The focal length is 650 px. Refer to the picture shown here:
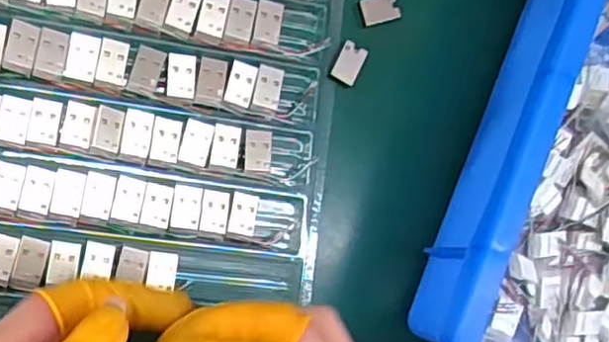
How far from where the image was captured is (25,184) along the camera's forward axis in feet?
0.816

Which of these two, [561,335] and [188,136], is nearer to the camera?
[188,136]

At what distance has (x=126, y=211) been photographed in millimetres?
263

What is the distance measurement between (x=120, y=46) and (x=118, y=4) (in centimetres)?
1.8

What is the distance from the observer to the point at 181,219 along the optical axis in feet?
0.890

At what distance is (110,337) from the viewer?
199 mm

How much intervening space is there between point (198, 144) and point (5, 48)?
8.7 cm

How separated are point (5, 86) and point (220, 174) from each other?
0.314 ft

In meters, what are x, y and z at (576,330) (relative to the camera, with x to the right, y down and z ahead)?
(0.126, 0.076, 0.332)

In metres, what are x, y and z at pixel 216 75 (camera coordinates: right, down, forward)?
(-0.038, -0.041, 0.282)

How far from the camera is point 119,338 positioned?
0.201 metres

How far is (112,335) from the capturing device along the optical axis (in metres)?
0.199

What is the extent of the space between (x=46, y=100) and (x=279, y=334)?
133 millimetres

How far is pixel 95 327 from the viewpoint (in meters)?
0.198

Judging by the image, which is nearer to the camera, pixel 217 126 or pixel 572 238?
pixel 217 126

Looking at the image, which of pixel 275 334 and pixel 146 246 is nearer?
pixel 275 334

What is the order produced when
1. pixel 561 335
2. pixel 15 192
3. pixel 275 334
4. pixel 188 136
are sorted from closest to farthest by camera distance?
pixel 275 334 < pixel 15 192 < pixel 188 136 < pixel 561 335

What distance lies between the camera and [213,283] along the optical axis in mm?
278

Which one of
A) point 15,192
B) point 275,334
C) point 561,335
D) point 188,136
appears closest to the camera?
point 275,334

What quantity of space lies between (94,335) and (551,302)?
0.726ft

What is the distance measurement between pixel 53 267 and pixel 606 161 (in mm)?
258

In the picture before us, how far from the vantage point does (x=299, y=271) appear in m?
0.290

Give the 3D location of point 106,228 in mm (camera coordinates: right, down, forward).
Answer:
(-82, 23, 261)
